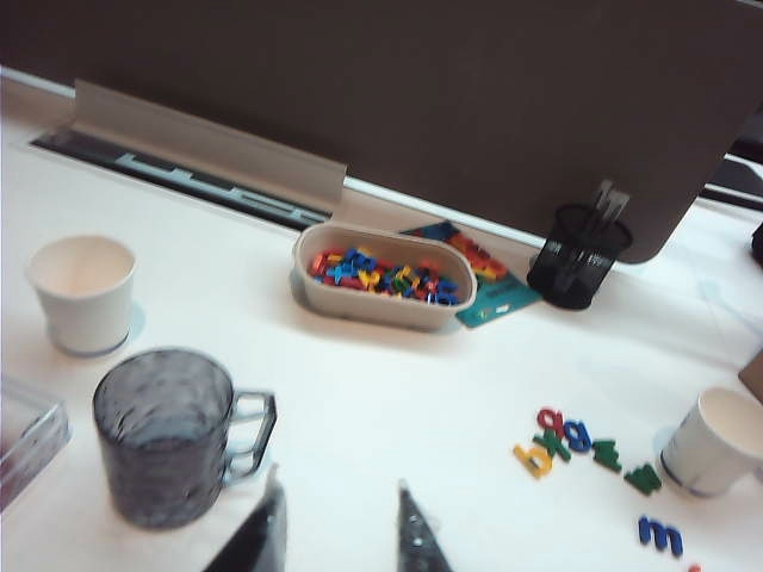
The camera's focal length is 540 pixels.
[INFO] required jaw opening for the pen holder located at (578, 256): 3.0 in
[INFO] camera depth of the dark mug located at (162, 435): 15.4 in
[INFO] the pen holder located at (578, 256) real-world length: 4.5 in
